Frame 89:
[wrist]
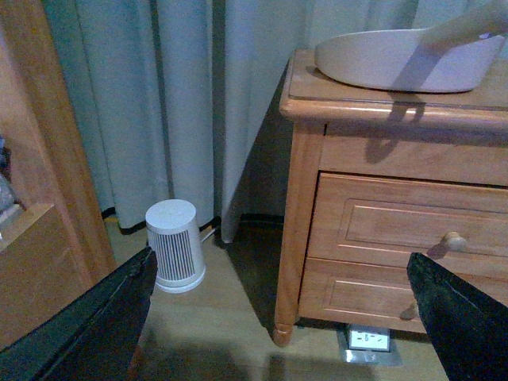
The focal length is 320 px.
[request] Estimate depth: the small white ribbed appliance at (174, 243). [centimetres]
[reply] 70.0
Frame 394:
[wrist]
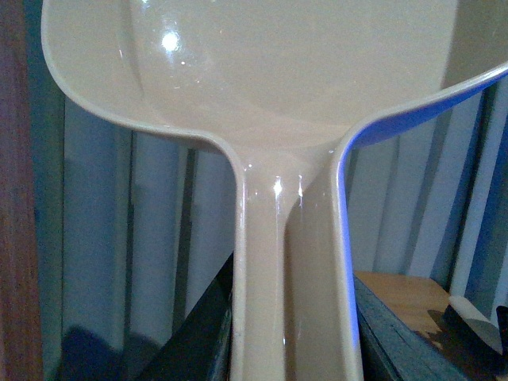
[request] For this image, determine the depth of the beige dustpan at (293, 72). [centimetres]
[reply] 17.1
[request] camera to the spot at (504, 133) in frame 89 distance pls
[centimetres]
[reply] 32.8
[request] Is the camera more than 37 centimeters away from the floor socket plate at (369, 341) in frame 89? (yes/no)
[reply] Yes.
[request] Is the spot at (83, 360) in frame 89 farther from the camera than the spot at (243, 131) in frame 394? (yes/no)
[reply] No.
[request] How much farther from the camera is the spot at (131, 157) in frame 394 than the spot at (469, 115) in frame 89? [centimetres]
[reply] 36.2
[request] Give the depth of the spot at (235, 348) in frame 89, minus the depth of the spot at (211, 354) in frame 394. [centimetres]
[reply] 57.9
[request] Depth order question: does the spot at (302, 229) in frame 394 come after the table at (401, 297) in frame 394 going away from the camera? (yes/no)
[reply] No.
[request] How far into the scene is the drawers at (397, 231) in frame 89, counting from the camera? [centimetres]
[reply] 41.9
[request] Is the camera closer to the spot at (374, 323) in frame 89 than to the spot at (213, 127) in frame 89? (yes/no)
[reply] Yes.
